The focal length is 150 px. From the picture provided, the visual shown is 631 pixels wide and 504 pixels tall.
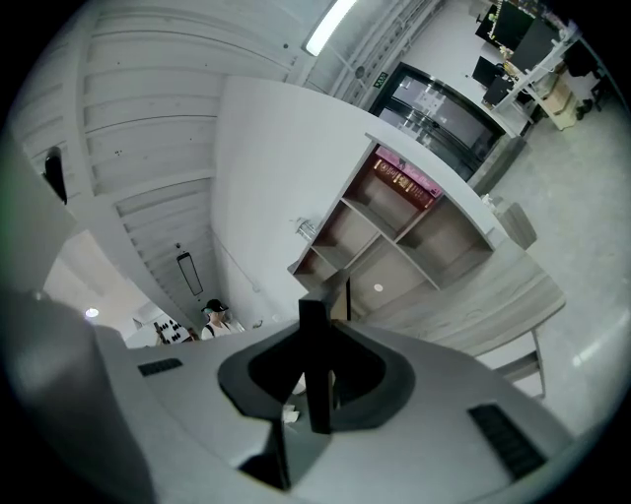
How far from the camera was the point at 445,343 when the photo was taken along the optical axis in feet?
0.939

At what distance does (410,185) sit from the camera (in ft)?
1.291

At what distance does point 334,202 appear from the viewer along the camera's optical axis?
0.594 metres

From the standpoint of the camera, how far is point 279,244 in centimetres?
113.3

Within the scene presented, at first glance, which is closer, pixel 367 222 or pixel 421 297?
pixel 421 297

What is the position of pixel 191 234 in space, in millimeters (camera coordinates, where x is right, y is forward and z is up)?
(-1892, 1819, 233)

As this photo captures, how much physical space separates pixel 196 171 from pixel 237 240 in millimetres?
859

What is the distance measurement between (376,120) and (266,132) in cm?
67.9

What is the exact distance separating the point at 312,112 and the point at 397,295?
105.0cm

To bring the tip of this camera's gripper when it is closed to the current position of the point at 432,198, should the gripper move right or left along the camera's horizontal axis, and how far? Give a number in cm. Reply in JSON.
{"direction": "right", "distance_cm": 34.5}

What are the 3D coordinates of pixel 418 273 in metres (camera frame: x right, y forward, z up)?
(0.473, 0.632, -0.109)

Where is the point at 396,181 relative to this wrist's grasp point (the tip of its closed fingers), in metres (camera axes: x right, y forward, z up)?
(0.248, 0.304, 0.267)

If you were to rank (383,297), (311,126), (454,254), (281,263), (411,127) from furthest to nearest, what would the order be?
(411,127) > (281,263) > (383,297) > (311,126) > (454,254)

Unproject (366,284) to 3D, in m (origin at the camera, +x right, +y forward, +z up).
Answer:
(0.271, 0.826, -0.200)

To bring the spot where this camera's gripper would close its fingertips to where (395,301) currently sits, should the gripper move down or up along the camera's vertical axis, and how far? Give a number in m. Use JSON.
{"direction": "down", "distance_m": 0.221}

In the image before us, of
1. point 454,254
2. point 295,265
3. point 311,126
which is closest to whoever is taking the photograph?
point 454,254

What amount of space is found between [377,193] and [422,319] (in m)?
0.532

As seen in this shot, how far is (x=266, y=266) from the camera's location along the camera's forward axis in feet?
4.562

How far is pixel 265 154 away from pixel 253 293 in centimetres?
174.8

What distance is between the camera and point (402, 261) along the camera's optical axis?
65.5 centimetres

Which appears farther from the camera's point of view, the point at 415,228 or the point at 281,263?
the point at 281,263

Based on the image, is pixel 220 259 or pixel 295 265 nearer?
pixel 295 265

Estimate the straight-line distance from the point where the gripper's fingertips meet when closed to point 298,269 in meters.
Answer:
0.872

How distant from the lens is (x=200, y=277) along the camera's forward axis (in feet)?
8.437

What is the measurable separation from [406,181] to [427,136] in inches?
113.28

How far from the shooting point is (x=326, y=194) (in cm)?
74.0

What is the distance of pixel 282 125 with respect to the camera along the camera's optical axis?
696 mm
